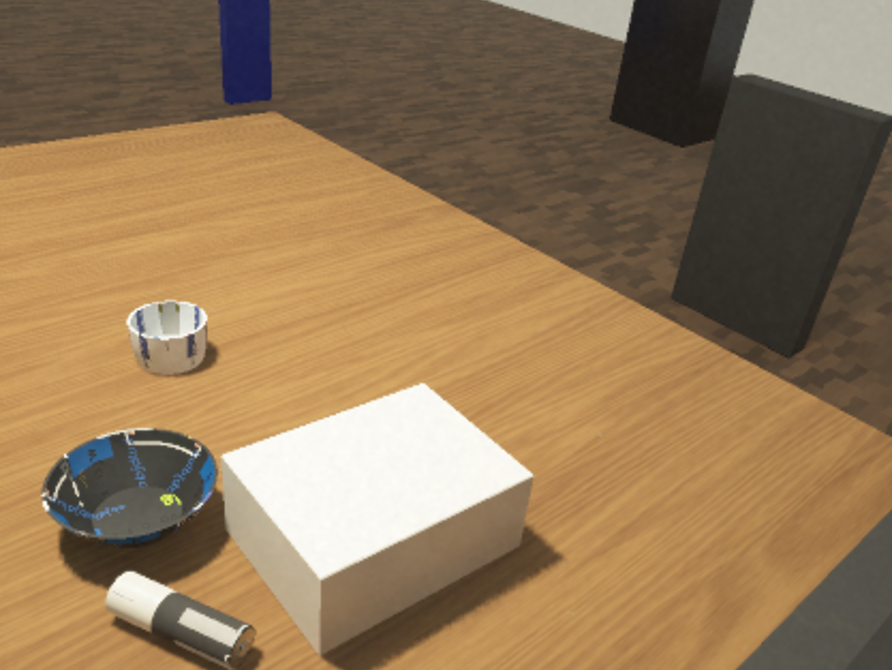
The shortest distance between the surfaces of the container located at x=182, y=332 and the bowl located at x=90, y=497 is 0.096 metres.
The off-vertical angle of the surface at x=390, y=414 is 90°.
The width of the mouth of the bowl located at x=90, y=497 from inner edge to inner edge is 0.083 metres.
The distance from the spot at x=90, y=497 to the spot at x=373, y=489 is 0.163 metres.
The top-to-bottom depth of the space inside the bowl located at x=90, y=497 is 0.026 metres.
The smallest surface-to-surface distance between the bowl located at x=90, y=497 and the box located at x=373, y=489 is 0.005 metres.
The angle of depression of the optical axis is 31°.
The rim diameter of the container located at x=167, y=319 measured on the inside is 0.048 metres.
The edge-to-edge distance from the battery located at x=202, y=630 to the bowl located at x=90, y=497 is 0.015 metres.
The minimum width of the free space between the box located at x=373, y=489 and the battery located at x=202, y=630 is 0.021 metres.
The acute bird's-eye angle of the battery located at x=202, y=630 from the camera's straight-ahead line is 69°.
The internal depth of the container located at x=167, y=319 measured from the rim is 0.029 metres.
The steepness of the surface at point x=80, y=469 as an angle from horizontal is 56°.
